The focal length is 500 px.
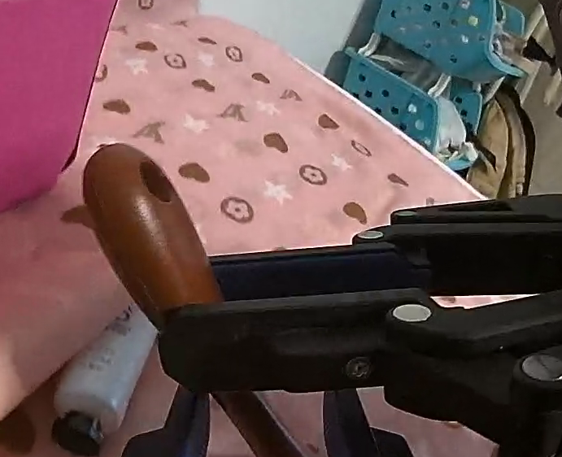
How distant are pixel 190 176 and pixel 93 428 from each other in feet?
0.553

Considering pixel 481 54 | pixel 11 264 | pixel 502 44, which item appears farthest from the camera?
pixel 502 44

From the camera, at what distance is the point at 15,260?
0.192 m

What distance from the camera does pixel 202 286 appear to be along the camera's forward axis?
10.1 cm

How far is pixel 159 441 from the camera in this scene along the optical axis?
8.9cm

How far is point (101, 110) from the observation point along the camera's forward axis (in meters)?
0.295

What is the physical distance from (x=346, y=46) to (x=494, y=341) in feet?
2.960

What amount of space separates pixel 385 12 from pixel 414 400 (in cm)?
87.7

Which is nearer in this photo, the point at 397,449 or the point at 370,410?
the point at 397,449

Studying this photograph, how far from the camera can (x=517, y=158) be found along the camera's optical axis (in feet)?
3.850

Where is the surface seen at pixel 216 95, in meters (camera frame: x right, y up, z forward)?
(-0.047, 0.099, 0.362)

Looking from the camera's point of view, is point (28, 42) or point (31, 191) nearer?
point (28, 42)

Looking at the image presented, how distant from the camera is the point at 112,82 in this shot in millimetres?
323

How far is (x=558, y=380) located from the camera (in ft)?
0.204

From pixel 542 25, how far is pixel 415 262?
1.127m

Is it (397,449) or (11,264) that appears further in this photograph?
(11,264)

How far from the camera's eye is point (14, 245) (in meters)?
0.197

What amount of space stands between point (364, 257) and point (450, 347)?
0.046 meters

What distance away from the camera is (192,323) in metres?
0.092

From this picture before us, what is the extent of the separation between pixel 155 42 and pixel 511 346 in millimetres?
398

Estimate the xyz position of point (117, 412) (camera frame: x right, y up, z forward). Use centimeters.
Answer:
(-5.1, -5.7, 14.4)

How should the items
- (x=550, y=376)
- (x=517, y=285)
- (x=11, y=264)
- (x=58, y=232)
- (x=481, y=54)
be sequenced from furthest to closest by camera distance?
1. (x=481, y=54)
2. (x=58, y=232)
3. (x=11, y=264)
4. (x=517, y=285)
5. (x=550, y=376)

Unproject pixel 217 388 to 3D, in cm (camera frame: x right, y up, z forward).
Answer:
(-1.2, -3.1, 9.4)
